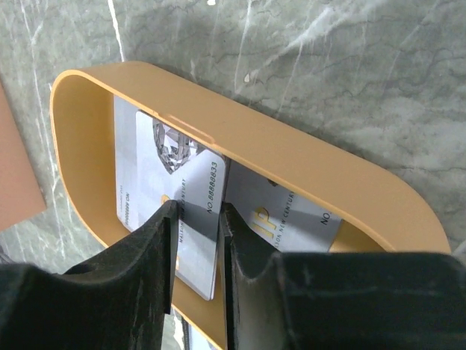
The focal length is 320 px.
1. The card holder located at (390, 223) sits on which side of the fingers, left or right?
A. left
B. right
B
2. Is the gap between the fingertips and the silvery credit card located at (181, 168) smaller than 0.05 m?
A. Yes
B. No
A
